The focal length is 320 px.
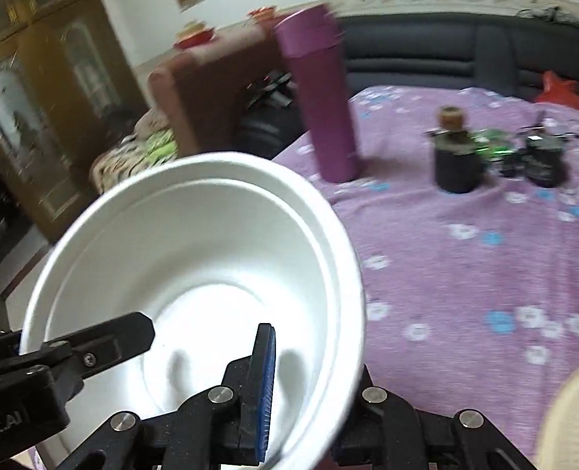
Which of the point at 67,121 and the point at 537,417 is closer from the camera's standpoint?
the point at 537,417

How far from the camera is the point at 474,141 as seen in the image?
0.304 m

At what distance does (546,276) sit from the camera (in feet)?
0.705

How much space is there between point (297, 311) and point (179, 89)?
1226 millimetres

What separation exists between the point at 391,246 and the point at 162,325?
8.77 inches

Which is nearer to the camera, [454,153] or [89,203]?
[454,153]

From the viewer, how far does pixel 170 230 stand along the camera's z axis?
0.153 meters

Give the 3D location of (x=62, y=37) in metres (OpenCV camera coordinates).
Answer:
(-2.046, -1.828, 1.925)

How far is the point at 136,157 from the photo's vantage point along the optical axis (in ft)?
6.194

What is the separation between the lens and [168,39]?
221.8 centimetres

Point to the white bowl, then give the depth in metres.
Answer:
(202, 244), 0.153 metres

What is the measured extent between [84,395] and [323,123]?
1.135 feet

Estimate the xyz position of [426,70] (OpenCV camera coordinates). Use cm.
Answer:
(59.8, -72.5, 117.5)

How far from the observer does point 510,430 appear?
0.475 ft

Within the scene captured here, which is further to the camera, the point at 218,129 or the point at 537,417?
the point at 218,129

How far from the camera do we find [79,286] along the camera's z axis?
136 mm

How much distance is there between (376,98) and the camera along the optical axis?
0.572 meters

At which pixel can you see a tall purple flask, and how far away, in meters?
(327, 99), 0.335 meters

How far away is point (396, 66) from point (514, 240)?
128.8cm
